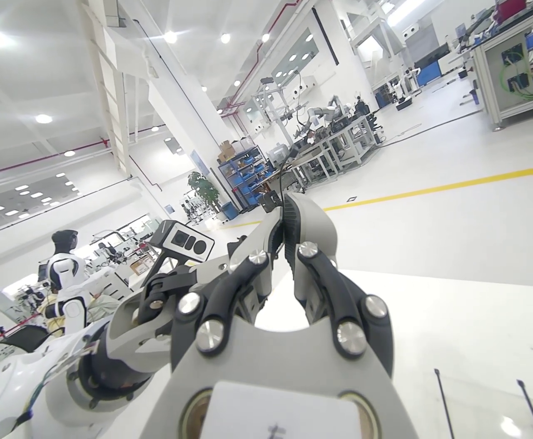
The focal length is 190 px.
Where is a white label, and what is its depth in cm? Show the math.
Position in the image: (282, 410)
Opposite edges: (207, 410), (358, 410)
Apparent size = 358 − 207 = 151 px
Real size ≈ 3.5 cm
Distance = focal length × real size / apparent size = 190 × 3.5 / 151 = 4.4 cm
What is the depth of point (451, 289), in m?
0.341
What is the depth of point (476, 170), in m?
1.671
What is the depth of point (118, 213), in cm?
570.1
